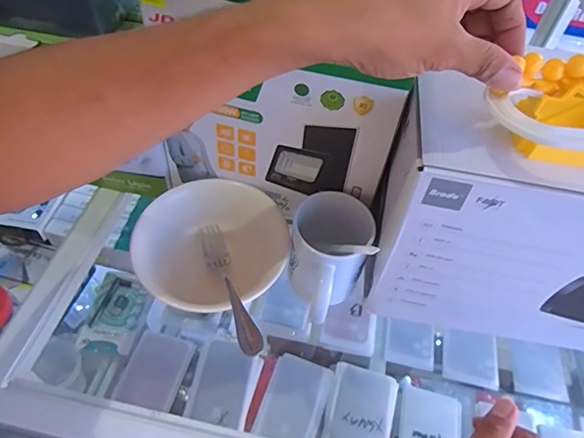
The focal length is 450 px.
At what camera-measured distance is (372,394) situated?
2.223ft

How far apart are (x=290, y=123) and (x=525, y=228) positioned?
222 millimetres

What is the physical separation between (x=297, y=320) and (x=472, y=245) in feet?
1.368

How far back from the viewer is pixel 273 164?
475 millimetres

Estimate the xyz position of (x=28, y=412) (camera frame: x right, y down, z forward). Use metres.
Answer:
(-0.230, 0.167, 0.415)

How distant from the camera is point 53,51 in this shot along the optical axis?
25.4 cm

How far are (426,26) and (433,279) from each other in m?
0.249

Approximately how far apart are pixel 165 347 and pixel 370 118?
493mm

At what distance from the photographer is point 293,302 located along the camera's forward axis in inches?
29.90

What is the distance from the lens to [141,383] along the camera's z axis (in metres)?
0.670

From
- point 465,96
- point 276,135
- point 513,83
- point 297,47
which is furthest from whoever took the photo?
point 276,135

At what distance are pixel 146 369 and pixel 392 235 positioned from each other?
45.9 centimetres

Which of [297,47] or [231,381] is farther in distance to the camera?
[231,381]

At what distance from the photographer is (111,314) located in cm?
72.4

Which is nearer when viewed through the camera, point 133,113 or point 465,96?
point 133,113

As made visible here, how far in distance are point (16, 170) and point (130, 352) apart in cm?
49.4

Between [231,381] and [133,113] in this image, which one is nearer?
[133,113]

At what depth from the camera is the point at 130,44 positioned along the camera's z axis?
253mm

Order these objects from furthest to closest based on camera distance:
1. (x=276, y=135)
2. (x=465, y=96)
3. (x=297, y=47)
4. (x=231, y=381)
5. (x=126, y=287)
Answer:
(x=126, y=287), (x=231, y=381), (x=276, y=135), (x=465, y=96), (x=297, y=47)

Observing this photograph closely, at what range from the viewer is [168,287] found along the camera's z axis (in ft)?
1.504

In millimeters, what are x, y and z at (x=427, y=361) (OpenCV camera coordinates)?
(213, 221, 724)

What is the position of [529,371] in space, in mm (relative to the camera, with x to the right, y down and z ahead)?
(371, 236, 717)

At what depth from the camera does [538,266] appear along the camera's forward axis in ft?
1.228
